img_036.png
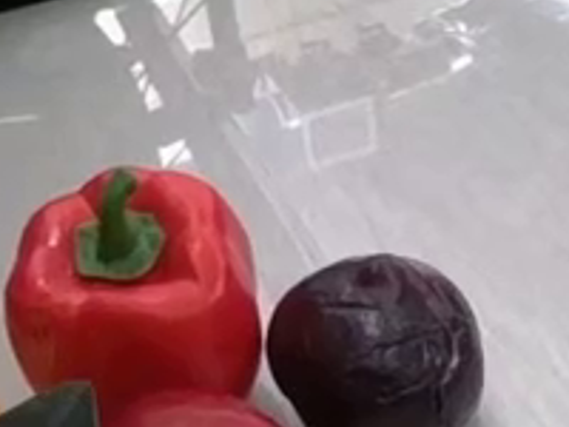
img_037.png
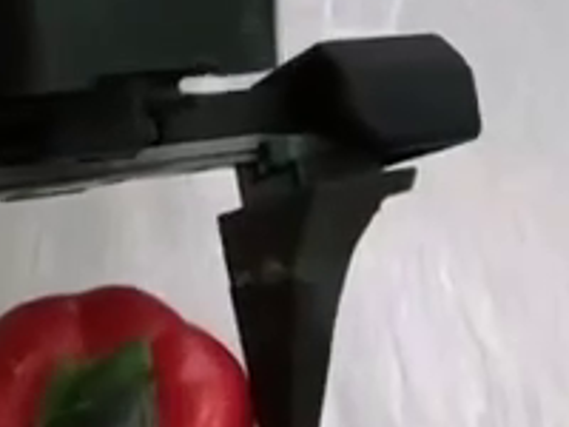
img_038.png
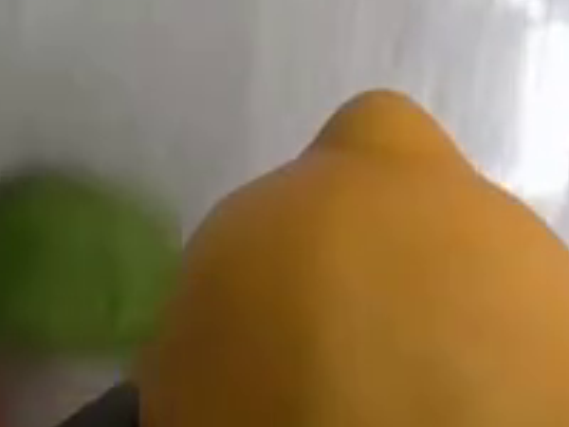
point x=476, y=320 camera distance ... 0.08 m
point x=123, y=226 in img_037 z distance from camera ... 0.34 m
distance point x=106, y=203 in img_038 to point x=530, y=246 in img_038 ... 0.12 m
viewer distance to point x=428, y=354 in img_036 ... 0.26 m
